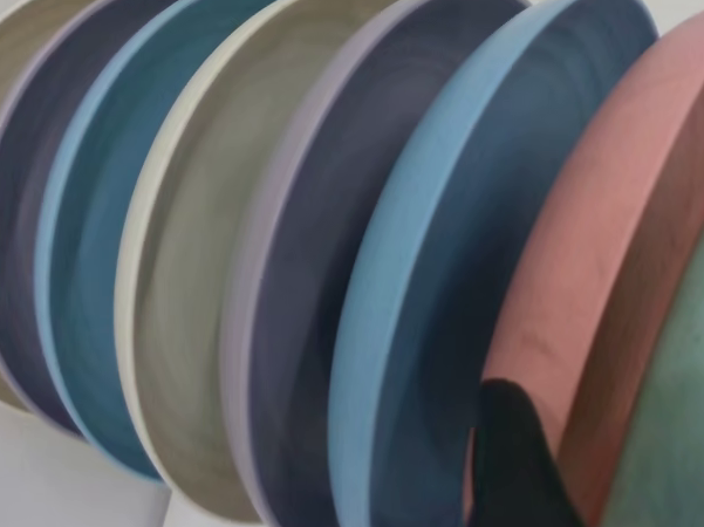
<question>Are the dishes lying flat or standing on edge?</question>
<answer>The dishes are standing on edge in a row.</answer>
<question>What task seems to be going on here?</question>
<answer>Handling plates one at a time</answer>
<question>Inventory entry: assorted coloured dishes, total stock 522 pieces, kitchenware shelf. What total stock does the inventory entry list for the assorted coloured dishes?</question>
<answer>522 pieces</answer>
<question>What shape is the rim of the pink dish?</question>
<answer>The rim of the pink dish is round.</answer>
<question>From the camera, how far is the spot at x=415, y=204?</question>
<answer>approximately 15 centimetres</answer>
